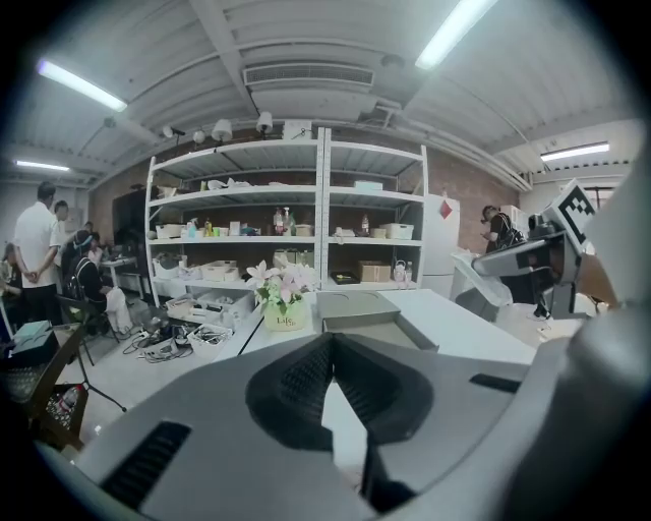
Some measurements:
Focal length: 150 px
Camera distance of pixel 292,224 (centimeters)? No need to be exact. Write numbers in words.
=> one hundred thirty-nine centimetres
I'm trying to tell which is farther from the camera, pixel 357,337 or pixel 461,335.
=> pixel 461,335
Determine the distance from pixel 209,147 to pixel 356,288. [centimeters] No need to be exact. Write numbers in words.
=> two hundred sixty-nine centimetres
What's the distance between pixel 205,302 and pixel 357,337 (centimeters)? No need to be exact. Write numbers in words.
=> one hundred sixty-two centimetres
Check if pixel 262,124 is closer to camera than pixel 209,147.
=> yes
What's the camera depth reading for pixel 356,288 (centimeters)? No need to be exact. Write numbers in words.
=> one hundred thirty-seven centimetres
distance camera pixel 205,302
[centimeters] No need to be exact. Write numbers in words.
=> one hundred eighteen centimetres
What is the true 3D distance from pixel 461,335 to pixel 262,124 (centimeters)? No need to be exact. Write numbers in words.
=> one hundred ninety-seven centimetres
